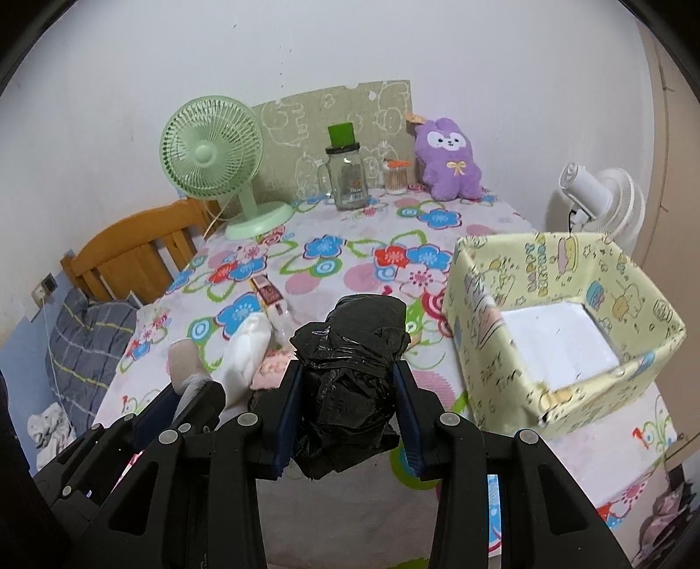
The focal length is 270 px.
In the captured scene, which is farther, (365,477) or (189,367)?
(365,477)

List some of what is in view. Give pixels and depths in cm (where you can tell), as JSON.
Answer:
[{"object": "white fan", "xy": [600, 201]}, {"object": "green fan", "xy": [210, 158], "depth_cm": 38.9}, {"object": "open yellow patterned box", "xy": [495, 346], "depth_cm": 13.7}, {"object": "pink cloth", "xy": [274, 370], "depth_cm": 21.5}, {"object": "crumpled black plastic bag", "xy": [350, 372], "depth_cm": 9.8}]

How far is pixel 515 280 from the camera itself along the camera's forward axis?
22.2cm

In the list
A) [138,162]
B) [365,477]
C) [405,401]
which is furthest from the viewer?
[138,162]

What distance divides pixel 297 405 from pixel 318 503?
127 mm

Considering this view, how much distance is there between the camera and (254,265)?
442mm

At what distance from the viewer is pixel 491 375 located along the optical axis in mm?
139

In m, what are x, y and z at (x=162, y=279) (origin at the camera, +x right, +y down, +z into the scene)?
(-0.659, -0.073, 0.791)

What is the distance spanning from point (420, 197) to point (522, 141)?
0.386 metres

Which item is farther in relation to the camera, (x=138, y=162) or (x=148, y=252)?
(x=148, y=252)

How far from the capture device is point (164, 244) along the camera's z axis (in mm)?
723

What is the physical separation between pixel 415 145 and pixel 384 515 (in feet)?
2.138

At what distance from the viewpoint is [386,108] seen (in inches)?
20.60

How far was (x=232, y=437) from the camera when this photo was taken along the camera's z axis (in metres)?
0.065

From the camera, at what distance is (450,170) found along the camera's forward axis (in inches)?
19.30

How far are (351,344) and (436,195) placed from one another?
0.515m

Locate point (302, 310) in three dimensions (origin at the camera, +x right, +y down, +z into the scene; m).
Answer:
(-0.056, 0.013, 0.328)

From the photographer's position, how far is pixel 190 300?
39.7 cm
